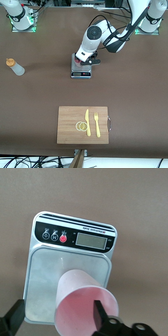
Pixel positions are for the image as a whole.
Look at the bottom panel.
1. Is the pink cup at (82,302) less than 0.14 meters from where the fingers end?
yes
